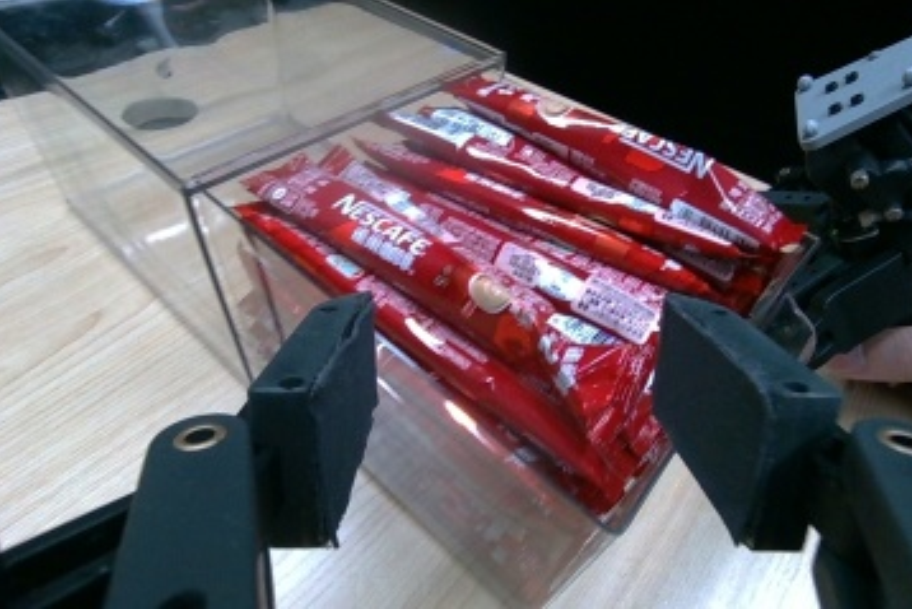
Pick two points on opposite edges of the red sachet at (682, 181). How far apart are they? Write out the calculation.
Physical size: about 14.0 cm
Edge pixels: (474, 77), (798, 239)
Apparent size = sqrt((798 - 474)^2 + (239 - 77)^2) = 362 px
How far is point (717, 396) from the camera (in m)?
0.08
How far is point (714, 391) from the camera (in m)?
0.08
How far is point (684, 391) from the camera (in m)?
0.09
